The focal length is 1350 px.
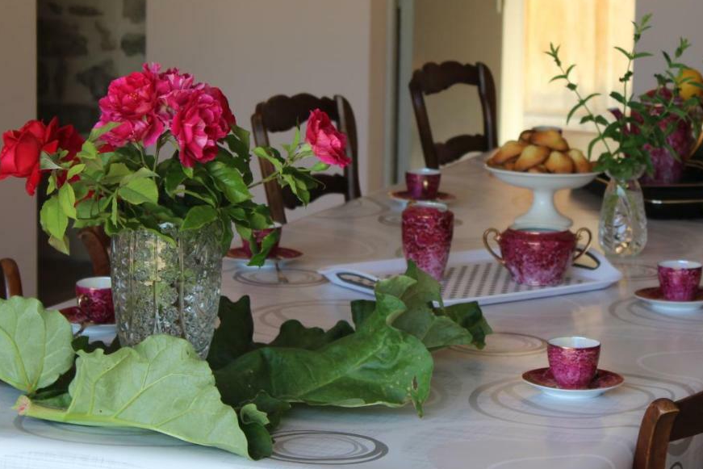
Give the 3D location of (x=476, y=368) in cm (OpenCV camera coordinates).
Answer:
(15, 16, 157)

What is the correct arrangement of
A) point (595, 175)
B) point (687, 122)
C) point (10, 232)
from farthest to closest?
point (10, 232), point (687, 122), point (595, 175)

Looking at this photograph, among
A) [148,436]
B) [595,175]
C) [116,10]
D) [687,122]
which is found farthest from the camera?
[116,10]

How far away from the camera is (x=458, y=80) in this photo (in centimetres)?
359

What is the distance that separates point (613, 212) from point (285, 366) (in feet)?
3.21

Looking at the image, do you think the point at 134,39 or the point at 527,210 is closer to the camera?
the point at 527,210

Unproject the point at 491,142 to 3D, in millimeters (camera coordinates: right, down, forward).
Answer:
(378, -248, 3624)

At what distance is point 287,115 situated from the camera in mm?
2989

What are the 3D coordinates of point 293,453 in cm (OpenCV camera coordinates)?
(-5, 20, 127)

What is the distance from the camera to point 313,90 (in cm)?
473

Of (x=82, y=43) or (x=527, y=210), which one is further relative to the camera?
(x=82, y=43)

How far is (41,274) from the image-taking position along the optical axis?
5.16m

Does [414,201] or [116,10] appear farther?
[116,10]

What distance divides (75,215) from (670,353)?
74 cm

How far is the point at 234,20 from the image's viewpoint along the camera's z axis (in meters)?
4.81

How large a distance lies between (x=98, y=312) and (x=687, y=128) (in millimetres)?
1530

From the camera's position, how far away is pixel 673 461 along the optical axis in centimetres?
146

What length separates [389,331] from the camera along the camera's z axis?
4.48 feet

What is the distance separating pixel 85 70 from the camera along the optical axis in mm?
5050

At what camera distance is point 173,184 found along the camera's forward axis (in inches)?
53.8

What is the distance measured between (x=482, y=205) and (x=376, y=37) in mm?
2070

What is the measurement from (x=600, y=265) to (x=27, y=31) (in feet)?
7.55

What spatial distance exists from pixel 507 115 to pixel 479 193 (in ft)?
11.4
